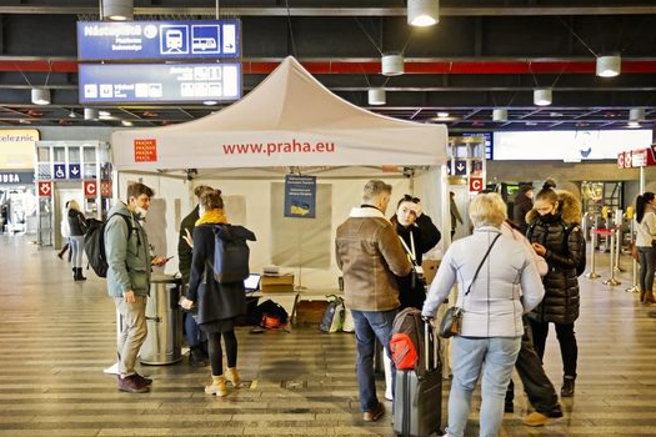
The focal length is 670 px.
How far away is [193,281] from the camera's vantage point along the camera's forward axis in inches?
208

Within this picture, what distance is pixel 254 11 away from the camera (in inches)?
374

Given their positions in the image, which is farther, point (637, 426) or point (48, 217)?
point (48, 217)

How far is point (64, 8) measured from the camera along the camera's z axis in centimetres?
926

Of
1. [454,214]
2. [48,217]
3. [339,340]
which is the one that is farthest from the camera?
[48,217]

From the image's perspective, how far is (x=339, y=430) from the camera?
4648mm

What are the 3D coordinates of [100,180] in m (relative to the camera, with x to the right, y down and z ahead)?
(-7.37, -1.23, 21.79)

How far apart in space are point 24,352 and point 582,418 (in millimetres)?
5627

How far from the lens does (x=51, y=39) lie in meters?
11.7

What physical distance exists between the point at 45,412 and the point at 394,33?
9183 millimetres

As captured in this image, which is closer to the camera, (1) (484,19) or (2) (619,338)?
(2) (619,338)

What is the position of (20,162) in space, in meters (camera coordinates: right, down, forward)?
(-14.15, -2.56, 30.89)

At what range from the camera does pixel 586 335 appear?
7901mm

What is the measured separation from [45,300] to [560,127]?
25033 mm

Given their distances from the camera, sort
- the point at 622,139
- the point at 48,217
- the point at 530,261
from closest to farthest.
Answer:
the point at 530,261 → the point at 48,217 → the point at 622,139

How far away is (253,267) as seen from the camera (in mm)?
8676

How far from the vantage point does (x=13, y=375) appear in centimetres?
626

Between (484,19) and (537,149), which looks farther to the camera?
(537,149)

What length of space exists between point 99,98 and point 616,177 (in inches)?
1036

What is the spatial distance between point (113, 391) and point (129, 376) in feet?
0.72

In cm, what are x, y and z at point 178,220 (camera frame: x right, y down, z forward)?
(-184, 2, 825)

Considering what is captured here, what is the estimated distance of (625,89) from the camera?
55.7ft

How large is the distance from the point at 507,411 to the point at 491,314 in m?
1.52
